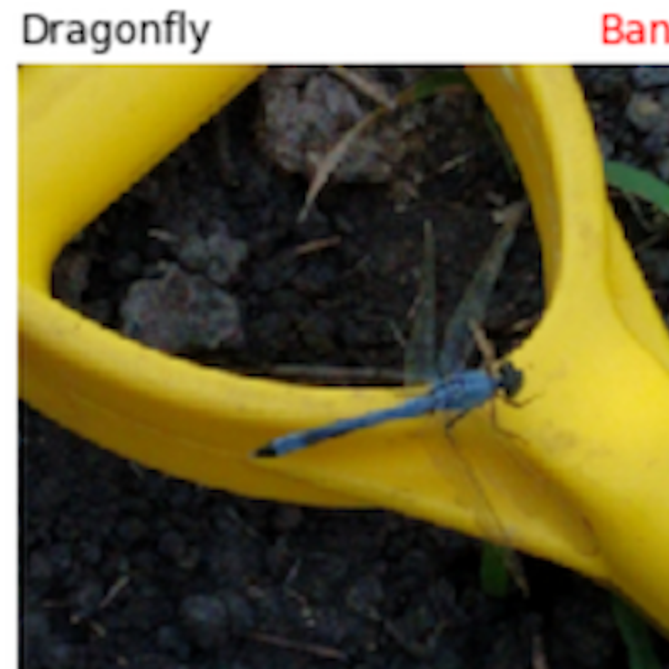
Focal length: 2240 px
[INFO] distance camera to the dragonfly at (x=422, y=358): 0.373 metres.
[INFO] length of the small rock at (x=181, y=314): 0.021 metres.
